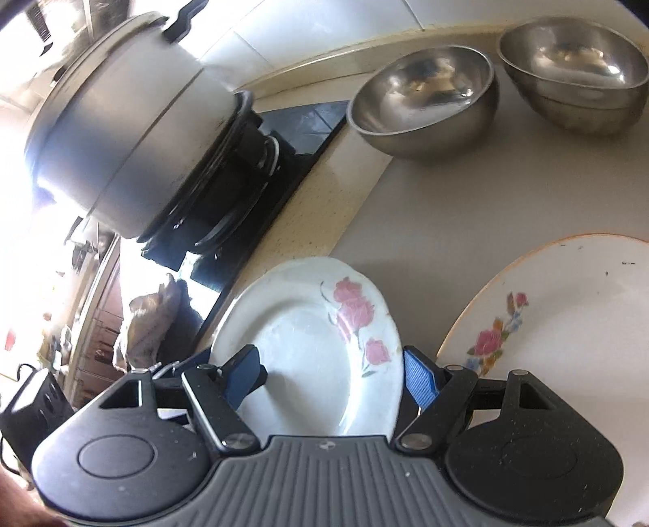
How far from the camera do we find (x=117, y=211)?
25.7 centimetres

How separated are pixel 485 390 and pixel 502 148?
6.67 inches

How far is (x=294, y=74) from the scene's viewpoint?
42.1 cm

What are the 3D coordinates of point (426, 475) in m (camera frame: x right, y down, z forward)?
(0.019, 0.036, 0.046)

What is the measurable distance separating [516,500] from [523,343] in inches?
4.04

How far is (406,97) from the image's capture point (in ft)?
0.661

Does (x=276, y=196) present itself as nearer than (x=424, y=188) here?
No

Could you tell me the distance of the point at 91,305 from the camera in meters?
1.181

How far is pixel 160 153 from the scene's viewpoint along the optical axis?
0.236 m

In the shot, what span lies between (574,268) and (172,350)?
39.3 cm

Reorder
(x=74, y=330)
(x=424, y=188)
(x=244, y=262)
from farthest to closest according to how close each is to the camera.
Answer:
(x=74, y=330) → (x=244, y=262) → (x=424, y=188)

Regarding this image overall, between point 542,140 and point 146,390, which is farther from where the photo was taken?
point 542,140

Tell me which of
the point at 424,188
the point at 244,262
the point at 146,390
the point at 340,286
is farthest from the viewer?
the point at 244,262

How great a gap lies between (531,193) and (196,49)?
2.303 ft

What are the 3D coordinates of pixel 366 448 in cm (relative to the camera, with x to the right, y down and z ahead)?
(0.8, 3.4, 5.5)

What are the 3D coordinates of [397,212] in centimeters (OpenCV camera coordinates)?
(5.0, -5.0, 20.7)

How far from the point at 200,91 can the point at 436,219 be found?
262 millimetres

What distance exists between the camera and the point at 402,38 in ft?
0.798

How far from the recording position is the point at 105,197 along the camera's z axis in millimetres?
238

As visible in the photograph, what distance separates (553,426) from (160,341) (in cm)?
40.4

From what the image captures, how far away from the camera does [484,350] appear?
12.6 cm

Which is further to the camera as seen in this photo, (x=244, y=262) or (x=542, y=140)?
(x=244, y=262)

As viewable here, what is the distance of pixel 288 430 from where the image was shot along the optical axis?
16.3 cm
